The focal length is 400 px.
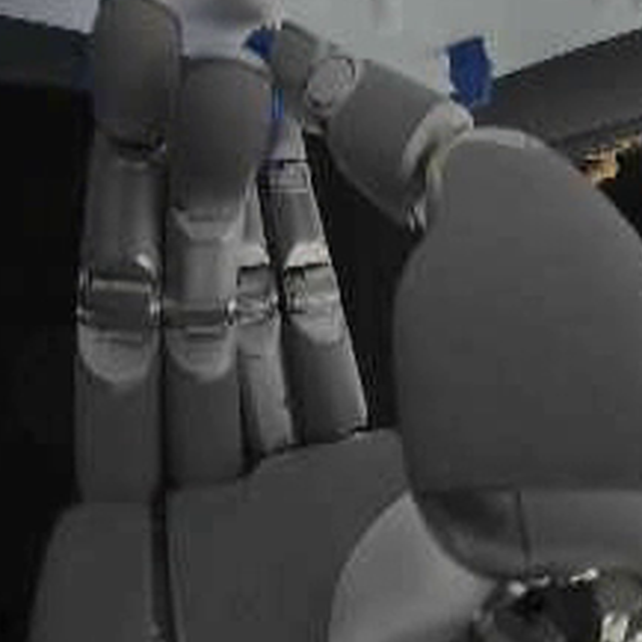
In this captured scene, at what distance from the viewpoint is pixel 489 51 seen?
6.68 inches

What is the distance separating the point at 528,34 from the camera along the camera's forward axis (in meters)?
0.151

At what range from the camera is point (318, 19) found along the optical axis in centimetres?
12.3

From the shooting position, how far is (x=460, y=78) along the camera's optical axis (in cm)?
15.8

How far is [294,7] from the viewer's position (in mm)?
114

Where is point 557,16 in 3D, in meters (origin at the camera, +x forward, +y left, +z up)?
(0.134, -0.106, 0.106)

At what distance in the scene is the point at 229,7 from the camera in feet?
0.356

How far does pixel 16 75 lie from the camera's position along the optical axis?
0.126 m

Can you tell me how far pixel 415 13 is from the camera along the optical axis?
0.417 ft

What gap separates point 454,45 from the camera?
0.157 meters
